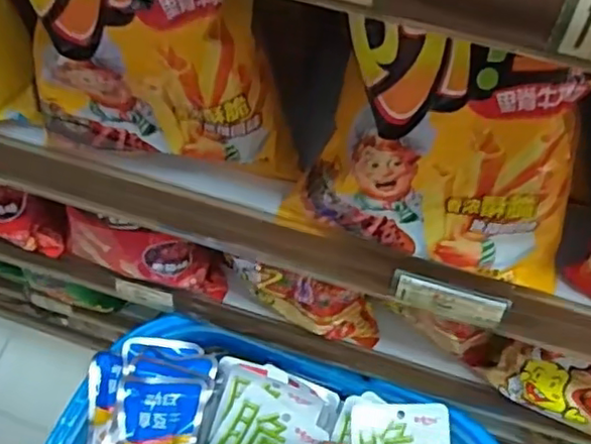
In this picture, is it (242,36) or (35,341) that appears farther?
(35,341)

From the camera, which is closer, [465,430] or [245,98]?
[245,98]

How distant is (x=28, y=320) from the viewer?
1189 millimetres

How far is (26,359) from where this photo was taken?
1346mm

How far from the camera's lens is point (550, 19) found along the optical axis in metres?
0.148

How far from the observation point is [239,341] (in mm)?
636

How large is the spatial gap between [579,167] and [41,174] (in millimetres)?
326

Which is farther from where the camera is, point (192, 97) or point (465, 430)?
point (465, 430)

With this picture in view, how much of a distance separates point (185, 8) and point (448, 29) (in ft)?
0.471

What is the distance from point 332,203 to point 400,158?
0.052 m

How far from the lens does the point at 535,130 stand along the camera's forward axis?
248 millimetres

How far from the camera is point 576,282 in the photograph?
0.335 m

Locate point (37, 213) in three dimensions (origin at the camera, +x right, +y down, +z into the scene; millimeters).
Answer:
(-226, -8, 583)

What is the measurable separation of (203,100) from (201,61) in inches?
0.96

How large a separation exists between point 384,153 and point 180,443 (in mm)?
370

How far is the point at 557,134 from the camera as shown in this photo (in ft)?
0.825

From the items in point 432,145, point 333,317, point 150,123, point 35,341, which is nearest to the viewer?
point 432,145

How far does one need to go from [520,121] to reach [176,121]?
0.167 meters

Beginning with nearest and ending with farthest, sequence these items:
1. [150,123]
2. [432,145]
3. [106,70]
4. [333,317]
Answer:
[432,145], [106,70], [150,123], [333,317]

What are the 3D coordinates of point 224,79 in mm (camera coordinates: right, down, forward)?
(-32, -65, 297)

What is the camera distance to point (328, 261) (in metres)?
0.383

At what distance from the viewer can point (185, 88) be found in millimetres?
299

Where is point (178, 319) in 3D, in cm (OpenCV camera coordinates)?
(-11.2, 9.3, 63.2)
